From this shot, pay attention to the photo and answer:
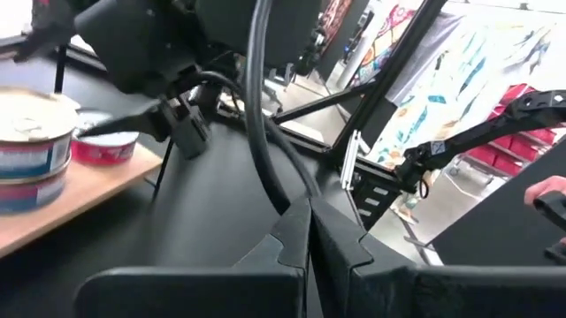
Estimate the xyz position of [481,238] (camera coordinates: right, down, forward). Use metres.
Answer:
(1.525, 0.597, 2.199)

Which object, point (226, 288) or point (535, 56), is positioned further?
point (535, 56)

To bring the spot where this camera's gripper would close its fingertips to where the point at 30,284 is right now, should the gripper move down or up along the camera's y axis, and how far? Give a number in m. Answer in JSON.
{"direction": "down", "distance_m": 0.093}

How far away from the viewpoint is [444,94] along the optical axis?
275.4cm

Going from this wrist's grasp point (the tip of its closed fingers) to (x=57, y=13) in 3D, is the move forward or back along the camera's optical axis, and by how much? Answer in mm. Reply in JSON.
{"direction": "forward", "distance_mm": 103}

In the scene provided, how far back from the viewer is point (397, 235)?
2442 mm

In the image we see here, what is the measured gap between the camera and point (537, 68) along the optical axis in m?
2.066

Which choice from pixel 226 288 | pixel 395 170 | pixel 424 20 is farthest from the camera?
pixel 395 170

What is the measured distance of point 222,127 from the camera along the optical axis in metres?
0.661

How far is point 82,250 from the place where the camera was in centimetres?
30.4

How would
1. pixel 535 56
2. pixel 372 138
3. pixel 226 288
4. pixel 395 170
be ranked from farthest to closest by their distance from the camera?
pixel 372 138 → pixel 535 56 → pixel 395 170 → pixel 226 288

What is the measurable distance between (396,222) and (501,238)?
79.2 centimetres

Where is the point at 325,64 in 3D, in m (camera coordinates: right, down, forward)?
(0.688, -1.677, 4.897)

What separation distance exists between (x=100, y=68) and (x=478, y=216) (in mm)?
2673

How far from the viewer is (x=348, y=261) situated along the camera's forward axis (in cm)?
6.2

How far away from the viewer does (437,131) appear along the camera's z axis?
2.678 meters

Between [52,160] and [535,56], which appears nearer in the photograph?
[52,160]

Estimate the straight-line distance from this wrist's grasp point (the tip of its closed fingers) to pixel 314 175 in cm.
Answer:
56.7

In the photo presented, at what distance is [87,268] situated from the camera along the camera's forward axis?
291 millimetres

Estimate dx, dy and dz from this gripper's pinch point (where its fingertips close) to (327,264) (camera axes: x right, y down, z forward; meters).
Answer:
(0.002, 0.009, -0.031)

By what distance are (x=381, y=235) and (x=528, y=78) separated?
1.610 metres

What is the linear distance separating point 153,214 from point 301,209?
34.7 centimetres

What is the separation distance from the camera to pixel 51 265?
11.01 inches

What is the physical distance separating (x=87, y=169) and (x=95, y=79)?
0.344 m

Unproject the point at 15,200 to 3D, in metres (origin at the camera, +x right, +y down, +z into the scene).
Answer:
(-0.239, 0.034, 0.252)

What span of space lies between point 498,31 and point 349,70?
2.595m

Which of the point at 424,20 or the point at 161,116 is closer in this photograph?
the point at 161,116
